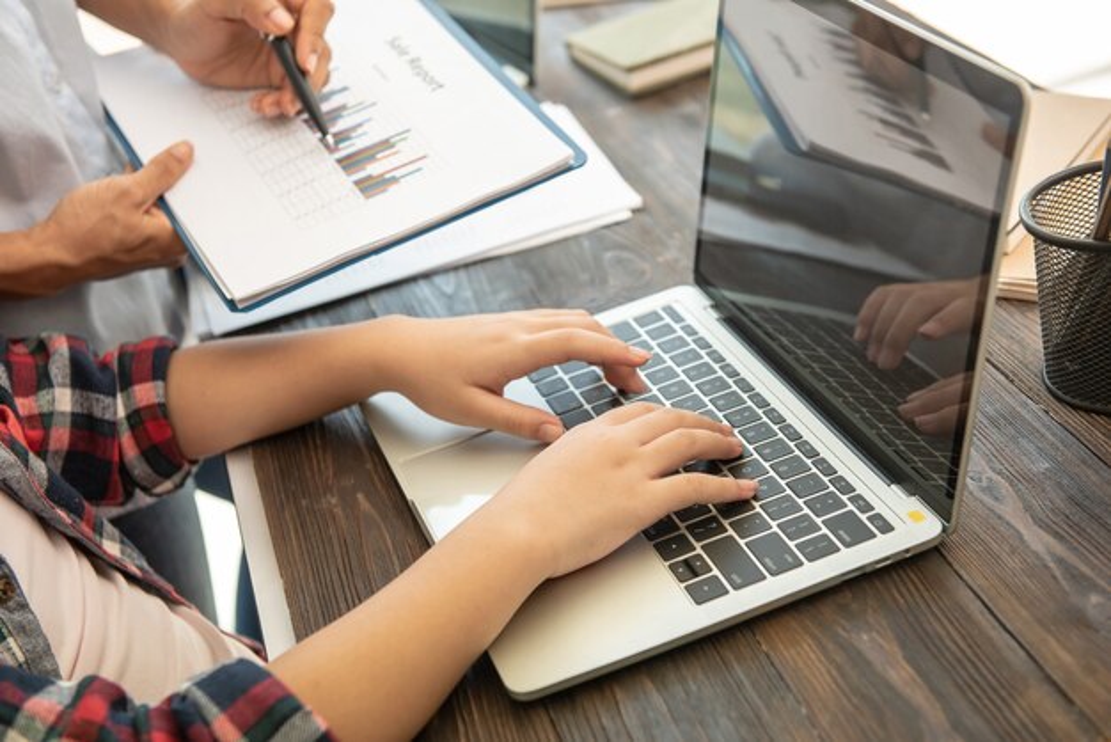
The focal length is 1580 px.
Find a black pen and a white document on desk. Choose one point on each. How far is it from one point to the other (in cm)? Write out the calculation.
Black pen: pixel (300, 86), depth ≈ 100.7 cm
White document on desk: pixel (455, 242), depth ≈ 107.5 cm
Gap across the image ≈ 13.3 cm
Depth gap = 107.5 - 100.7 = 6.8 cm
Distance = √(gap across the image² + depth gap²) = √(13.3² + 6.8²) = 14.9 cm
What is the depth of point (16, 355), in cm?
91.3
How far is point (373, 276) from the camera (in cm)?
105.5
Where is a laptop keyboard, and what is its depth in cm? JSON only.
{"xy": [771, 458], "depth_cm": 86.3}
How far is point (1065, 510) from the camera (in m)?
0.842
